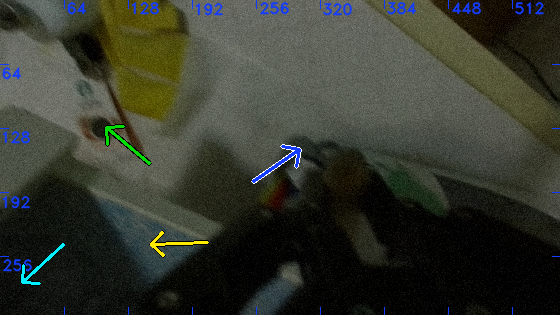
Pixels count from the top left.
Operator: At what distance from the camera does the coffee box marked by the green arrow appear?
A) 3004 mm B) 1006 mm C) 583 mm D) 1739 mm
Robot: C
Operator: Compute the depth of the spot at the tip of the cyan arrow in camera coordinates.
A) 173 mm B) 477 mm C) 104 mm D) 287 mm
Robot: D
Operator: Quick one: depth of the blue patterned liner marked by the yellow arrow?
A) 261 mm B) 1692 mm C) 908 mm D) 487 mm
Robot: A
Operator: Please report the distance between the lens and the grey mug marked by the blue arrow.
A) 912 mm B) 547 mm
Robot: B
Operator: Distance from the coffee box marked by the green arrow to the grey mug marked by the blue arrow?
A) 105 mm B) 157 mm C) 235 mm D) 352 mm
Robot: D
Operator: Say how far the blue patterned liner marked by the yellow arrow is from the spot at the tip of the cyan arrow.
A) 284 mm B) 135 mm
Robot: B
